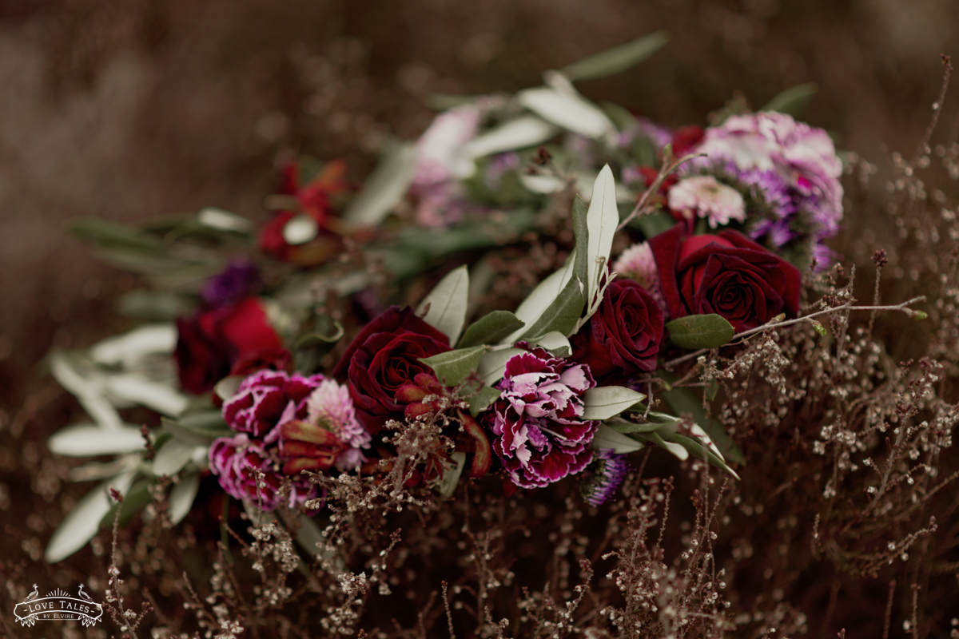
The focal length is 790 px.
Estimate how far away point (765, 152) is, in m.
0.33
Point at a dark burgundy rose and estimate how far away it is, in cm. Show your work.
Pixel: (724, 278)
Opposite edges: (653, 257), (797, 299)
Apparent size = sqrt((797 - 653)^2 + (299 - 257)^2) = 150 px
Physical size ≈ 5.4 cm
Distance from the camera = focal length * physical size / apparent size = 790 * 5.4 / 150 = 28.4 cm
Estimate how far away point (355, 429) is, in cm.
29.4
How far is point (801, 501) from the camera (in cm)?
33.8
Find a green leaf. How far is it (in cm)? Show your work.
Pixel: (599, 235)
Opposite edges: (580, 325), (607, 164)
Apparent size = sqrt((607 - 580)^2 + (325 - 164)^2) = 163 px
Physical size ≈ 5.9 cm
Distance from the camera = focal length * physical size / apparent size = 790 * 5.9 / 163 = 28.6 cm
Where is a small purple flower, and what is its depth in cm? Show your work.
Pixel: (542, 418)
Opposite edges: (540, 486), (543, 350)
Apparent size = sqrt((543 - 540)^2 + (486 - 350)^2) = 136 px
Physical size ≈ 4.8 cm
Distance from the camera = focal length * physical size / apparent size = 790 * 4.8 / 136 = 27.9 cm
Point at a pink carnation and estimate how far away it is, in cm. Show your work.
Pixel: (785, 156)
Opposite edges: (723, 124), (842, 191)
Apparent size = sqrt((842 - 723)^2 + (191 - 124)^2) = 137 px
Physical size ≈ 5.7 cm
Distance from the camera = focal length * physical size / apparent size = 790 * 5.7 / 137 = 32.9 cm
